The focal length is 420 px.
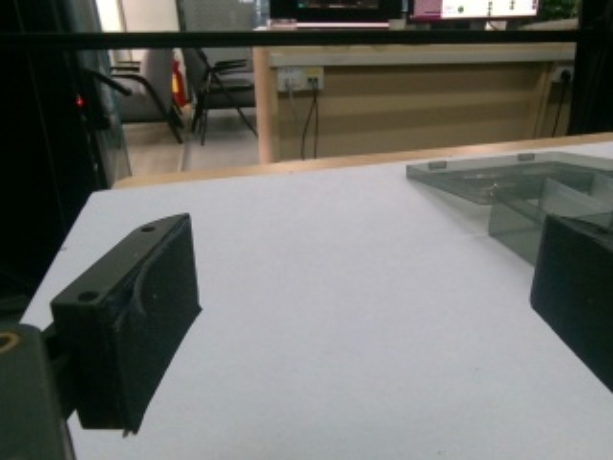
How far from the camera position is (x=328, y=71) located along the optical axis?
1.46m

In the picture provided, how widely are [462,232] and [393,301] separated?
110 millimetres

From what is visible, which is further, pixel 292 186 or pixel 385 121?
pixel 385 121

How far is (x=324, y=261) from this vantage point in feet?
0.97

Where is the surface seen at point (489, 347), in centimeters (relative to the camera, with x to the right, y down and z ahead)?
(9.6, 6.2, 21.3)

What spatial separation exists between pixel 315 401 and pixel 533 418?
9.5 centimetres

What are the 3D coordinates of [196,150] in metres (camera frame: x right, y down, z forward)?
(-0.737, -0.534, 2.819)

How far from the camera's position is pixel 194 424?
0.18 meters

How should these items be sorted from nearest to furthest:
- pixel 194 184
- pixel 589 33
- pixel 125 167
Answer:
pixel 194 184 → pixel 589 33 → pixel 125 167

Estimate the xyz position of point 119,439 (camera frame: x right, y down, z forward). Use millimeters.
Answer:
(-77, 87, 174)

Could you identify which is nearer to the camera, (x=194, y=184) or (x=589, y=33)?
(x=194, y=184)

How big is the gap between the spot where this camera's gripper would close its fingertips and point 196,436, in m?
0.12

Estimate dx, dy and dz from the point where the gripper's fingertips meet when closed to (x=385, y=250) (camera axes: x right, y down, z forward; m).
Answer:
(0.045, 0.013, 0.196)

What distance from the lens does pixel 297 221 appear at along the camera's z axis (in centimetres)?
35.6

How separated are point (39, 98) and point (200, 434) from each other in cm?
115.1

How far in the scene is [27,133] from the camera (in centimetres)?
106.2

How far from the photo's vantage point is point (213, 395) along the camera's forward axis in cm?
19.5

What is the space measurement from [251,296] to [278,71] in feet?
4.34

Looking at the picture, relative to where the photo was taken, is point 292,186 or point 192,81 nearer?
point 292,186

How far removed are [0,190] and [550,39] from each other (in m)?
1.45

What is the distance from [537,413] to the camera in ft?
0.58

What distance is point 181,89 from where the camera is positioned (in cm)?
317.4

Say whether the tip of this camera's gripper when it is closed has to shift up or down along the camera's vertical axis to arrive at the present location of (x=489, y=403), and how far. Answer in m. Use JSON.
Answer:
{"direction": "down", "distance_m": 0.076}

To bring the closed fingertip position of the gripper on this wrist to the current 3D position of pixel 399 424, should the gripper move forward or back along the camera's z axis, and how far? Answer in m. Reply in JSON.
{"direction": "forward", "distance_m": 0.064}

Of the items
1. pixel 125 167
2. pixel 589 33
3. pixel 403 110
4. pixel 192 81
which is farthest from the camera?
pixel 192 81

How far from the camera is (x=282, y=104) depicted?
4.902 feet

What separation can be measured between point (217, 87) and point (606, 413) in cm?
315.1
